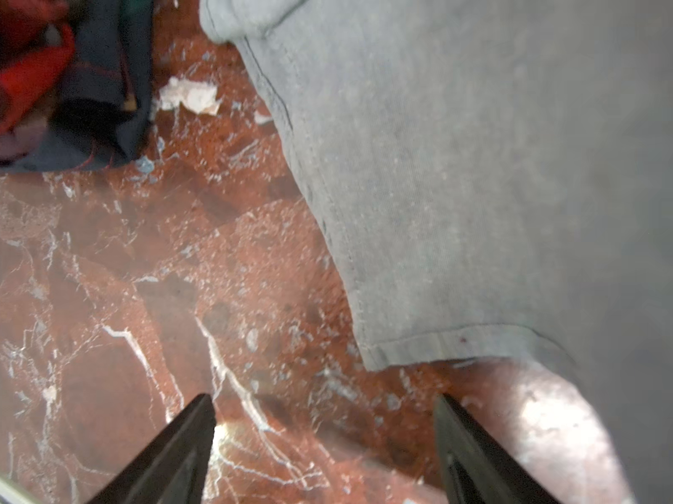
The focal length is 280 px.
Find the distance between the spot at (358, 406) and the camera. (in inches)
Around 4.2 inches.
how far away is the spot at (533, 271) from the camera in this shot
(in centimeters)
It's roughly 8.5 centimeters from the lens.
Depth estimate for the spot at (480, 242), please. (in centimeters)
The camera is 8.9 centimeters from the spot at (480, 242).
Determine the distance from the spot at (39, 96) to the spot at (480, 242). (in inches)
approx 5.8 inches
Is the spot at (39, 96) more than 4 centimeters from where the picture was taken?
yes
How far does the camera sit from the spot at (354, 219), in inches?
Roughly 4.0 inches from the viewpoint.
